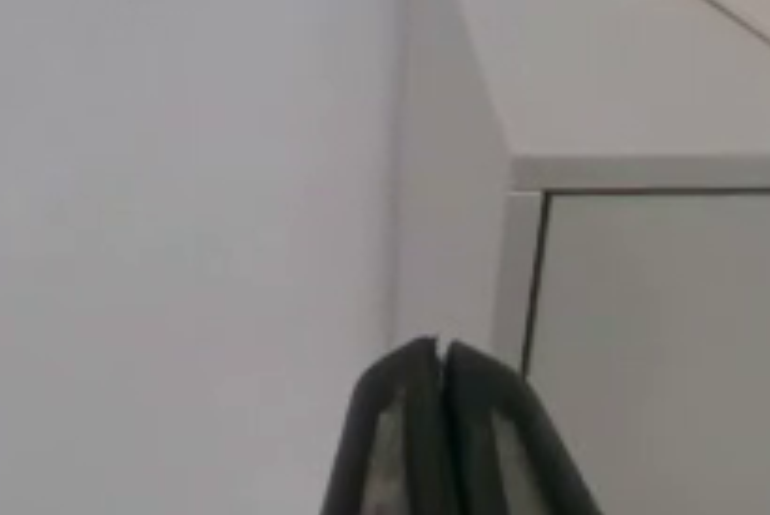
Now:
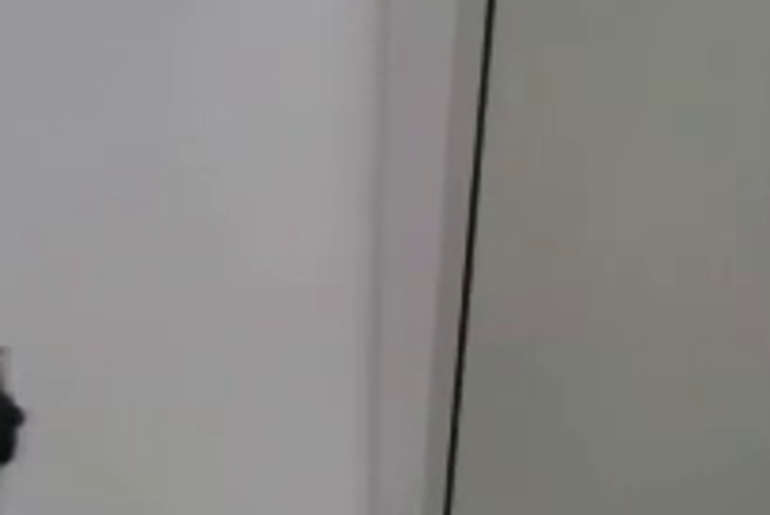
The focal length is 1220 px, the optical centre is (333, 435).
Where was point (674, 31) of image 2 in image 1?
[697, 509]
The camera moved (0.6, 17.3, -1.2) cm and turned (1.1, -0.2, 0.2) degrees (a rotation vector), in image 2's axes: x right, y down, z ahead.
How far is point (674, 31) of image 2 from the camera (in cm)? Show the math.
Same point in image 1: (697, 509)
Lens distortion: small
Without the rotation = (697, 509) rotated by (-1.1, 0.2, -0.2) degrees = (702, 531)
Disparity in y = 531 - 31 = 500 px
Pixels from centre = 531 - 435 = 96 px
Depth = (focal length * move down - pixels from centre * move ahead) / disparity = (1220 * 17.3 - 96 * (-1.2)) / 500 = (21106 - (-115.2)) / 500 = 21221.2 / 500 = 42.4 cm
